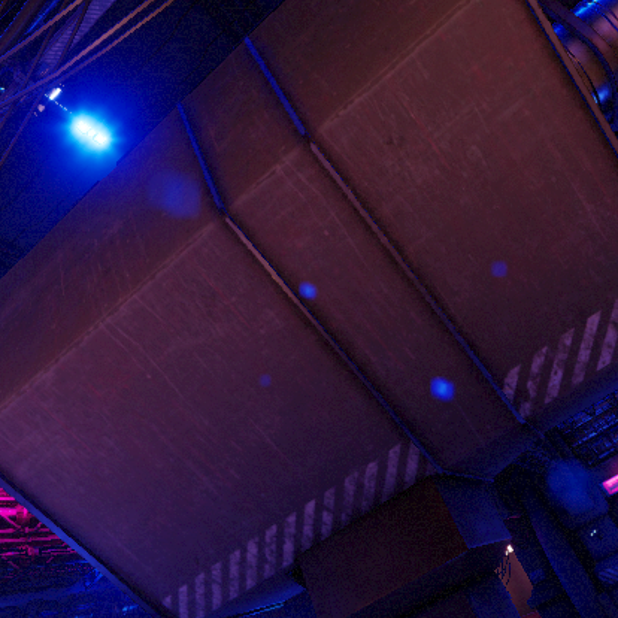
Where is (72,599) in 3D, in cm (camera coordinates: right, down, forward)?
(-915, 1144, 1946)

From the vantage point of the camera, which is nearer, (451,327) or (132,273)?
(451,327)

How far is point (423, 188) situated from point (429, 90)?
1109 mm

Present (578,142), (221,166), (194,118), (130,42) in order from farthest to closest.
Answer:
(130,42), (194,118), (221,166), (578,142)

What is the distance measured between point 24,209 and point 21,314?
742 centimetres

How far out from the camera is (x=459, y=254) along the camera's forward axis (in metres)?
6.07

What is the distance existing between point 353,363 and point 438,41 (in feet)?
13.5

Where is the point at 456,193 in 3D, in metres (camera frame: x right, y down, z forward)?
(1.86, -1.44, 5.87)

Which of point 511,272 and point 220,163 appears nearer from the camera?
point 511,272

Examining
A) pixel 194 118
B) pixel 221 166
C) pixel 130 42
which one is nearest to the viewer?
pixel 221 166

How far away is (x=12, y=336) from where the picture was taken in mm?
8446

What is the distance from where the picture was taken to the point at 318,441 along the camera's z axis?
717 cm

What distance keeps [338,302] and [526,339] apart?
2.63 m

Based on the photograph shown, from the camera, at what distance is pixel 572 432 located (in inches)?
1165

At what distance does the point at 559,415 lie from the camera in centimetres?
717

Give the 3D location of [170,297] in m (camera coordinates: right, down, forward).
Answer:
(-1.85, -0.14, 6.89)

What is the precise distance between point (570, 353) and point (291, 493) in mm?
4699

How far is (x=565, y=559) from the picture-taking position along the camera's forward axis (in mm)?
26148

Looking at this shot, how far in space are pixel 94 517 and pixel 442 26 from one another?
878cm

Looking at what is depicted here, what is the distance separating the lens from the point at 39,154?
13626 mm

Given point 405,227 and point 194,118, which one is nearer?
point 405,227

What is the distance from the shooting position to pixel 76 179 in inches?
568

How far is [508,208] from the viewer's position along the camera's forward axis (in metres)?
5.81
